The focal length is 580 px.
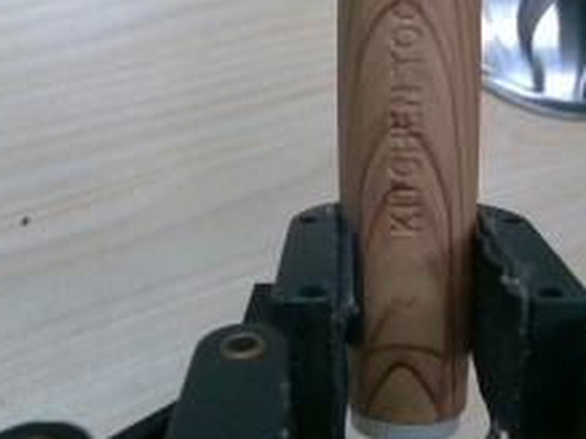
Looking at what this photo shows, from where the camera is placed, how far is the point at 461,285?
9.4cm

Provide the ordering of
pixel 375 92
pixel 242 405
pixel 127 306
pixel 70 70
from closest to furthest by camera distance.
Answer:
pixel 242 405 < pixel 375 92 < pixel 127 306 < pixel 70 70

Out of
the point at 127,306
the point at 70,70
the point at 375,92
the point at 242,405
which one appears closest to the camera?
the point at 242,405

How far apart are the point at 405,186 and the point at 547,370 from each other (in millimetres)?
35

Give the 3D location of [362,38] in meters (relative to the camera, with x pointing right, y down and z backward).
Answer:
(0.011, -0.029, -0.092)

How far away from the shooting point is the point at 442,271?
93 mm

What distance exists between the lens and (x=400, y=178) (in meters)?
0.091

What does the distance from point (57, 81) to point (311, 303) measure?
0.197m

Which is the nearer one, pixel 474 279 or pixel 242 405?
pixel 242 405

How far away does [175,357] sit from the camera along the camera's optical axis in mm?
197

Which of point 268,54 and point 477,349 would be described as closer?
point 477,349

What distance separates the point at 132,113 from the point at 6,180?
0.166 ft

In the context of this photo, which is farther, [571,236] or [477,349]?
[571,236]

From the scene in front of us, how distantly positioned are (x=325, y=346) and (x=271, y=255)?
0.140 meters

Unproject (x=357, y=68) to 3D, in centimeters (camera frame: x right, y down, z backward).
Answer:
(1.1, -2.5, -9.3)

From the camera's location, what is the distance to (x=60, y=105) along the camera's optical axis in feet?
0.763

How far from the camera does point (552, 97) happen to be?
0.263 meters

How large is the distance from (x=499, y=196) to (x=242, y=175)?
10.8 centimetres

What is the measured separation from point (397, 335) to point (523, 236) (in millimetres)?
26

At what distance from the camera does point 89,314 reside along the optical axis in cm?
20.0

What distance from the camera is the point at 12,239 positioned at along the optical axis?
0.208 metres

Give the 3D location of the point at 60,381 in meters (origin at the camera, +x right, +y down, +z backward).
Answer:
(-0.071, 0.050, -0.190)

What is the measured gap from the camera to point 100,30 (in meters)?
0.251
